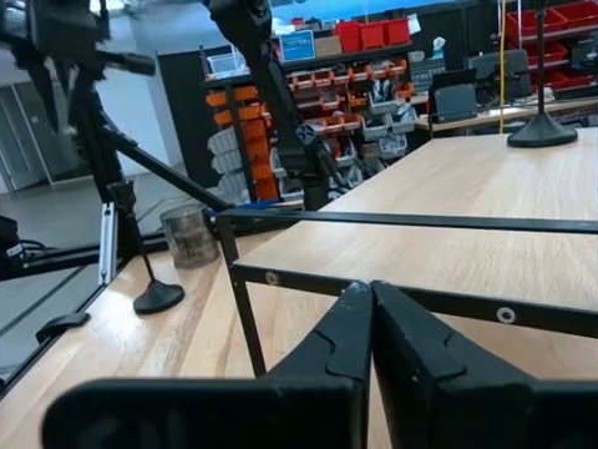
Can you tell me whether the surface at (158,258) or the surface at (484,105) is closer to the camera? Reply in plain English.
The surface at (158,258) sits closer.
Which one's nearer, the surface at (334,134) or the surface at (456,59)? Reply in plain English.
The surface at (334,134) is the nearer one.
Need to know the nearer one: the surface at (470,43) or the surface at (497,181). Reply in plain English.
The surface at (497,181) is closest.
